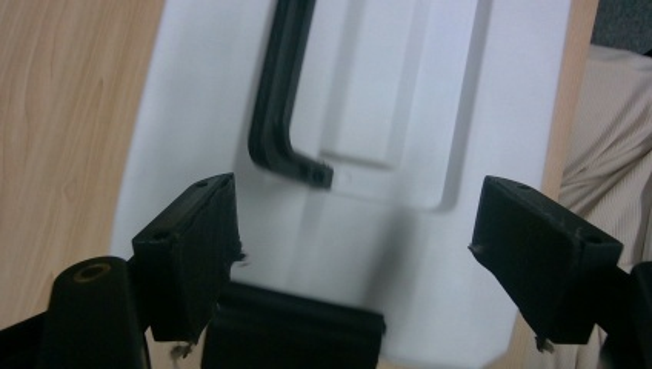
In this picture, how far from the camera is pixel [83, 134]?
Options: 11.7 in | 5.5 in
11.7 in
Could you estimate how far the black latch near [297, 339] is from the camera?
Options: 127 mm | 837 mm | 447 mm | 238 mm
127 mm
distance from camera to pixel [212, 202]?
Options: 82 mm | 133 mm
82 mm
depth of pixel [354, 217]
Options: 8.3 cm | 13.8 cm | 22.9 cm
13.8 cm
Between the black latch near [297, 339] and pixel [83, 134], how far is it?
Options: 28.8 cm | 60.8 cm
28.8 cm
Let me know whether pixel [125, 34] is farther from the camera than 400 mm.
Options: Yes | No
No
